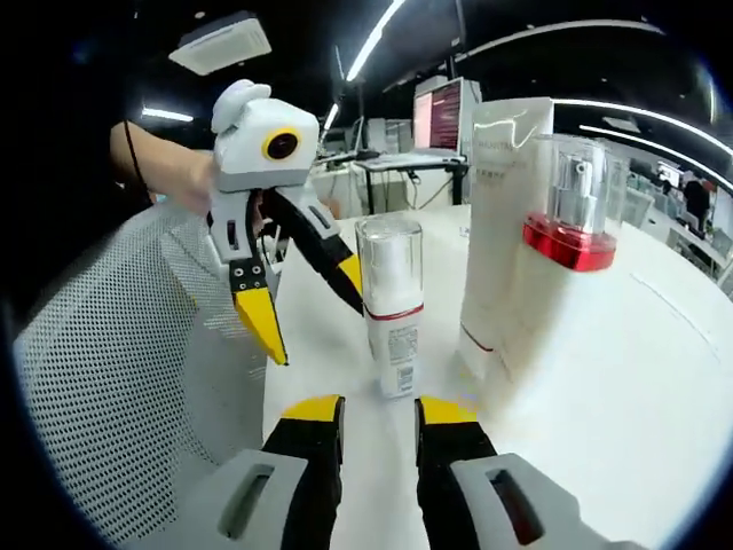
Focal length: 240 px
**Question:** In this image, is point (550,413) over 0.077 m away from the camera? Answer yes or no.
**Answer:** Yes.

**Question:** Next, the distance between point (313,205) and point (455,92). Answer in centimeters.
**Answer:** 61.1

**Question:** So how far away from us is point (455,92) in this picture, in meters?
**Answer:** 0.486

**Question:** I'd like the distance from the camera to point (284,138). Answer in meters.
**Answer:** 0.130

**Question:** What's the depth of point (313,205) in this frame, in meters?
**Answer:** 0.188

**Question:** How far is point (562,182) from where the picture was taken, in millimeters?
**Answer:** 69

